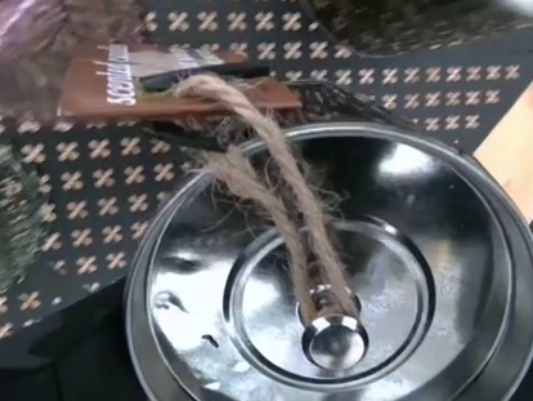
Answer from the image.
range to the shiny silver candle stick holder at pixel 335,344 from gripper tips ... 3.7 cm
